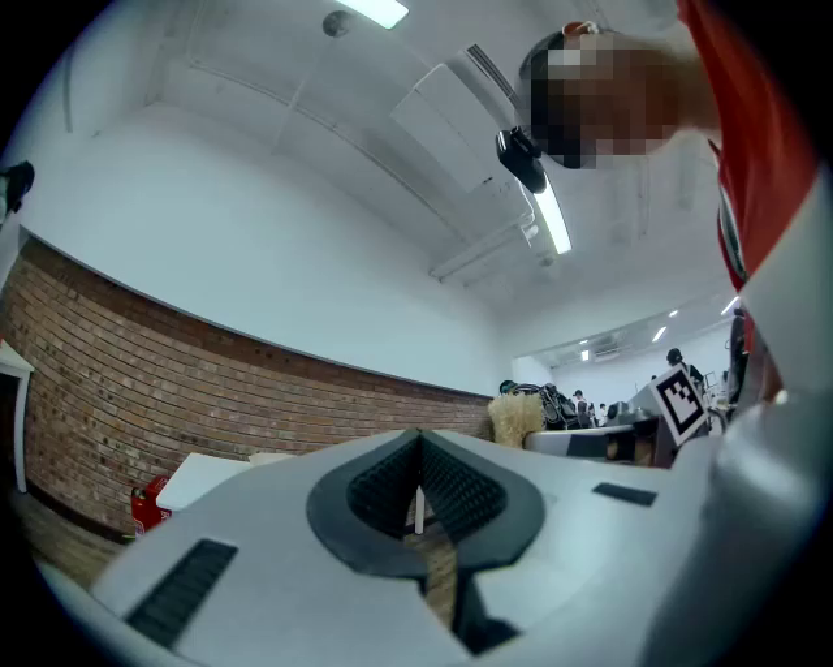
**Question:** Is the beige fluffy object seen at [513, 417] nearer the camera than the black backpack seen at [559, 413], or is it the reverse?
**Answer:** the beige fluffy object

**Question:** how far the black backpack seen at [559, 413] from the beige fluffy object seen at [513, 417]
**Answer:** approximately 73.4 inches

